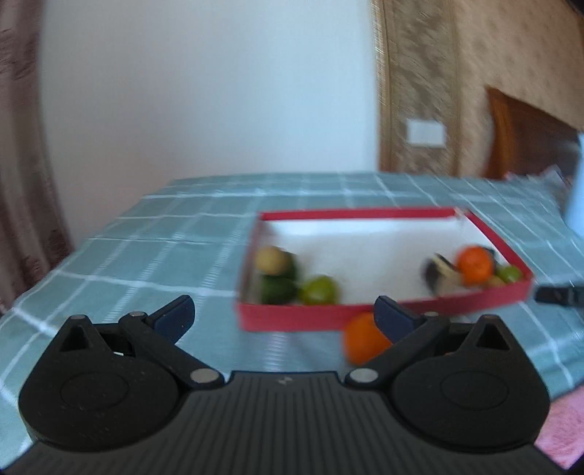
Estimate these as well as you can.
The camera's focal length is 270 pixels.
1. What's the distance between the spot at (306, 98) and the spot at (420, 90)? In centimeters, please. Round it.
42 cm
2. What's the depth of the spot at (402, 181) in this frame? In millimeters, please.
620 mm
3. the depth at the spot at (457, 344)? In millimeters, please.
84 mm
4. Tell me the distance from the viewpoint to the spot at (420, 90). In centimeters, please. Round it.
79 cm
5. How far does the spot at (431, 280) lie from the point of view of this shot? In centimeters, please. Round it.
24 cm
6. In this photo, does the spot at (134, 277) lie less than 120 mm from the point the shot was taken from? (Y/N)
N
